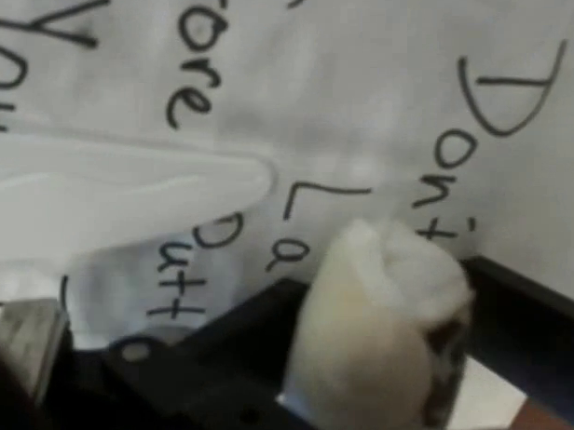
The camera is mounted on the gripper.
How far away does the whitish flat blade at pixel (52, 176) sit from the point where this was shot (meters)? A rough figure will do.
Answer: 0.12 m
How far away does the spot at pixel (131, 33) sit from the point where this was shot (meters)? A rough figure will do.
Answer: 0.11 m
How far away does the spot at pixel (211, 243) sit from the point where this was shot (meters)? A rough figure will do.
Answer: 0.13 m
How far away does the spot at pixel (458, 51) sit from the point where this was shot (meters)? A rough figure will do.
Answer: 0.12 m
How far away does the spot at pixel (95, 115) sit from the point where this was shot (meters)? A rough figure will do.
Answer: 0.11 m
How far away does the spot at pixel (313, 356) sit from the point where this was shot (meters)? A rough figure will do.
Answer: 0.13 m
